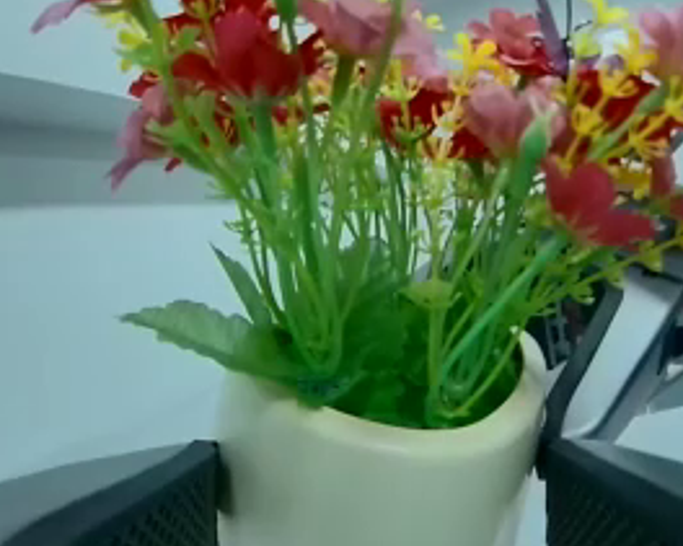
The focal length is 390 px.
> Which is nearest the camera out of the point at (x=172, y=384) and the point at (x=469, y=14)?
The point at (x=172, y=384)
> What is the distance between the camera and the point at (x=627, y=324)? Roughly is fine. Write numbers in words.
Twelve centimetres
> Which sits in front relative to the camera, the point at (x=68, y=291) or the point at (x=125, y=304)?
The point at (x=68, y=291)
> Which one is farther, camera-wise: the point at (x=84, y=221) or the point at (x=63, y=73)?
The point at (x=84, y=221)
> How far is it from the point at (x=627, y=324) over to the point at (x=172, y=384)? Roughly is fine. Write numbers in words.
Eighty-five centimetres
